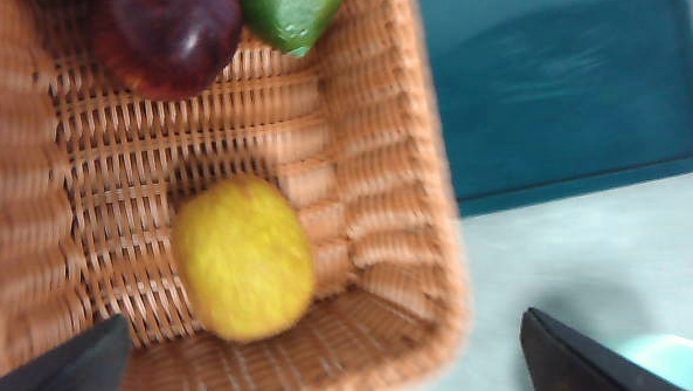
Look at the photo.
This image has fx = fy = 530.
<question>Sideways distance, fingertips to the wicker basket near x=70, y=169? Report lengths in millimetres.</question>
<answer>left 118 millimetres</answer>
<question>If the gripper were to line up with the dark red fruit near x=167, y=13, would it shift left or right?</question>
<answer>left</answer>
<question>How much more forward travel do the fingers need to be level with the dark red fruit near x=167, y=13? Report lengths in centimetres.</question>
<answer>around 11.2 centimetres</answer>
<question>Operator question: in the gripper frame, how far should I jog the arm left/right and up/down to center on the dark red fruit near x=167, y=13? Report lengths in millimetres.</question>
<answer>left 63 millimetres, up 66 millimetres</answer>
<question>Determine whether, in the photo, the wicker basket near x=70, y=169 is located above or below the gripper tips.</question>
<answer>above</answer>
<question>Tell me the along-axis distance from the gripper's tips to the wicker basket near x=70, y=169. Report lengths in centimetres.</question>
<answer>around 12.7 centimetres</answer>
